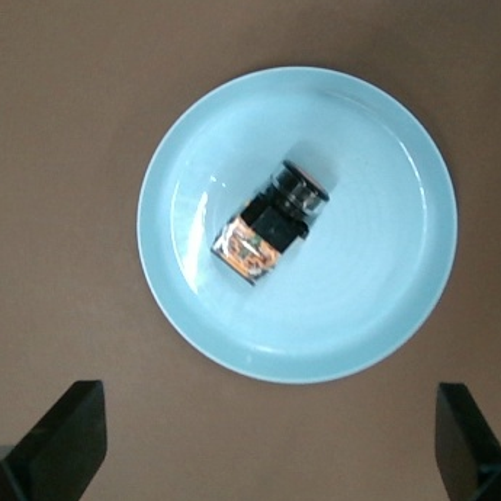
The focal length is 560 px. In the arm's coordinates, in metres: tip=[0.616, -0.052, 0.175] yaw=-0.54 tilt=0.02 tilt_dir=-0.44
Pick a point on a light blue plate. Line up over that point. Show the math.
Light blue plate: pixel (355, 288)
Where the gripper would land: (283, 278)
Gap right in the image: about 0.043 m
Gap up in the image: about -0.008 m
Image right, in the arm's axes = (cos(yaw), sin(yaw)) = (cos(-0.54), sin(-0.54)) = (0.858, -0.514)
Image up, in the arm's axes = (-sin(yaw), cos(yaw)) = (0.514, 0.858)
Move = gap right * image right + gap up * image up = 0.043 * (0.858, -0.514) + (-0.008) * (0.514, 0.858) = (0.033, -0.029) m
Target = tip + move = (0.616, -0.052) + (0.033, -0.029) = (0.649, -0.081) m
Distance to move = sqrt(0.033^2 + (-0.029)^2) = 0.044 m
Lined up to begin with (within 0.02 m)? 0.044 >= 0.02, so no
